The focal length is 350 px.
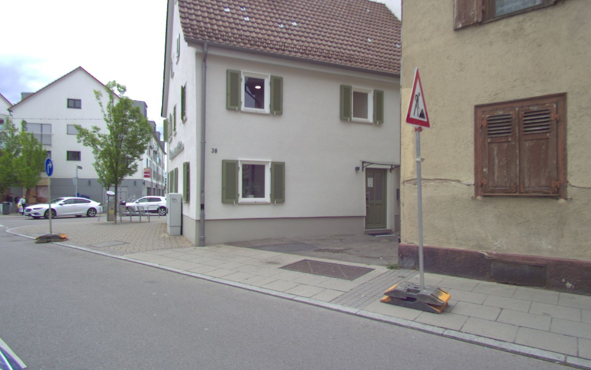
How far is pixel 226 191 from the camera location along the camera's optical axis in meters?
9.69

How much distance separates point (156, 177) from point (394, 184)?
5249 centimetres

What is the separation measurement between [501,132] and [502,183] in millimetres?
773

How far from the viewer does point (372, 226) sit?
12.0m

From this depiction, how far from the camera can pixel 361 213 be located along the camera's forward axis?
38.0 ft

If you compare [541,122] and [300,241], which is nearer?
[541,122]

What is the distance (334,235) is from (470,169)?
5881mm

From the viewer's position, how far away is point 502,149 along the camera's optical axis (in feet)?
18.2

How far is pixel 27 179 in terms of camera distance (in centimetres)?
2841

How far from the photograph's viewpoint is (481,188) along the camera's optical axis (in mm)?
5752

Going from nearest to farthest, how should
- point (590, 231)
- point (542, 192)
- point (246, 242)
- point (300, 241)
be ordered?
1. point (590, 231)
2. point (542, 192)
3. point (246, 242)
4. point (300, 241)

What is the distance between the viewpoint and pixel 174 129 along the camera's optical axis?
14050 mm

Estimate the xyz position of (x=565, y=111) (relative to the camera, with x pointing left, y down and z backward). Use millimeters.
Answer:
(-3829, -1004, -5099)

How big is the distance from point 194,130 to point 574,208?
8381 millimetres

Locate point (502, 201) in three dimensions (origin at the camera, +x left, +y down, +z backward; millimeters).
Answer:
(-3234, 251, -5574)

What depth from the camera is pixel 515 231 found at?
5.45 metres

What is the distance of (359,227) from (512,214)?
20.7ft

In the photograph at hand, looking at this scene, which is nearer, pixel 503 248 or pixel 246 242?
pixel 503 248

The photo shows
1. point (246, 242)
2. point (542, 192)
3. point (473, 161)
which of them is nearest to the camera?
point (542, 192)

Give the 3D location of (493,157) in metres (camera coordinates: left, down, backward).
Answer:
(-3.13, -0.42, -5.66)

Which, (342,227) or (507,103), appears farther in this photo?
(342,227)

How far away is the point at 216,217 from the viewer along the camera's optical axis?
958 cm

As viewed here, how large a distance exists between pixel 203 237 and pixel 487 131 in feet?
22.9
